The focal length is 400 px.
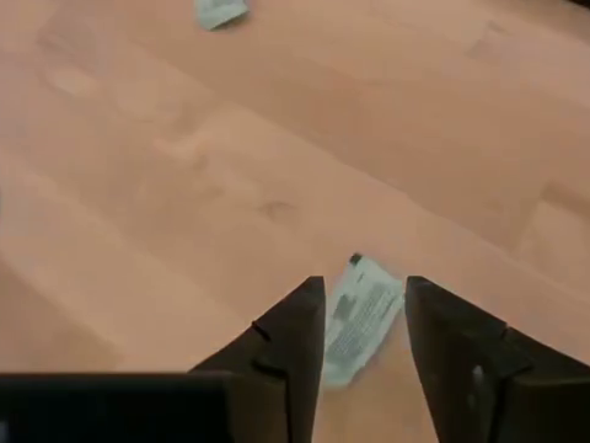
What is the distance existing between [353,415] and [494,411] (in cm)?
12.3

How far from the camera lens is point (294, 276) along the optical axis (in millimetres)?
193

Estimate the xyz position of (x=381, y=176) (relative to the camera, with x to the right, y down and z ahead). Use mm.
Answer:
(45, -23, 203)

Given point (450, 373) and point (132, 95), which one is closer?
point (450, 373)

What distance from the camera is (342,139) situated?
214 mm

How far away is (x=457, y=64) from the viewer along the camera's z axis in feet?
0.716

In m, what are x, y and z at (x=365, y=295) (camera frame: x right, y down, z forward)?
(0.033, 0.035, 0.185)

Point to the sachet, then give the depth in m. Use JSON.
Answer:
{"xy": [363, 315], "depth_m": 0.182}

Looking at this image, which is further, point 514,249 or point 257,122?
point 257,122

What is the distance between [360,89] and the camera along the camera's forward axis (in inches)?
8.76

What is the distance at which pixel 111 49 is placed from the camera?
259 mm

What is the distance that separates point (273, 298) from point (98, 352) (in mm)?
87

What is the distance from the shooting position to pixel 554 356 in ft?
0.198

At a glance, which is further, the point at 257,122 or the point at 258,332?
the point at 257,122

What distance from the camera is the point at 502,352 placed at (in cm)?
6.2

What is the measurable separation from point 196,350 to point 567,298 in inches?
6.75

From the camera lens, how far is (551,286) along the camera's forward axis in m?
0.173

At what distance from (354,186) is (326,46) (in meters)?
0.092
